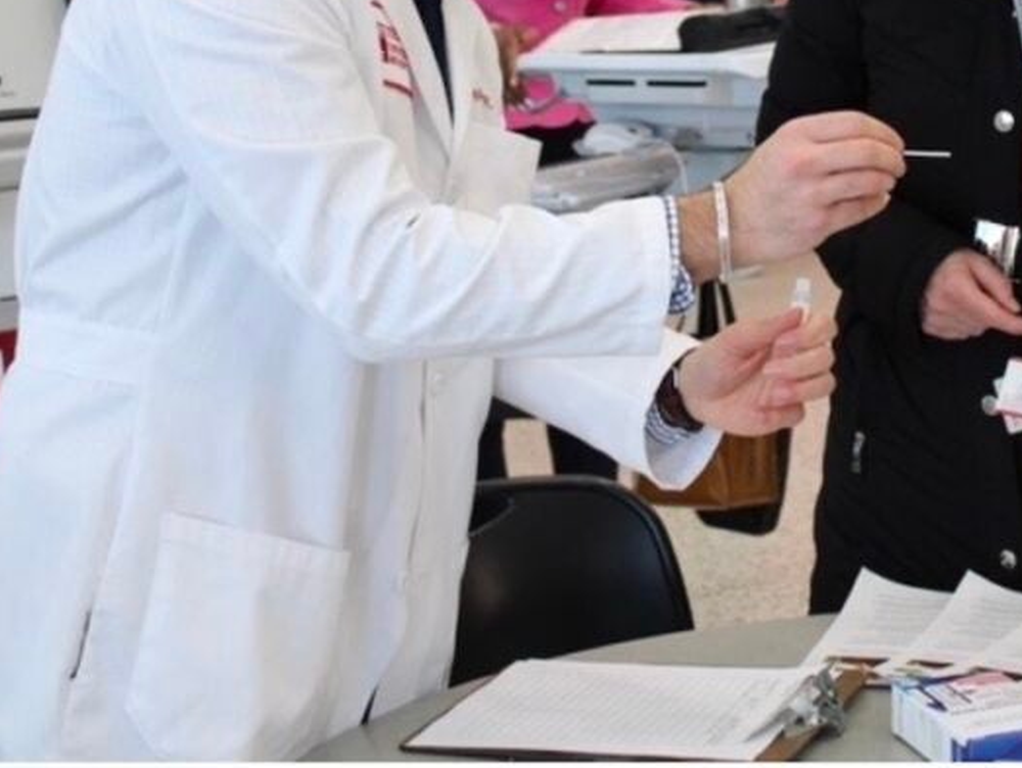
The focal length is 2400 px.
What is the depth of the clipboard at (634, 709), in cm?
200.6
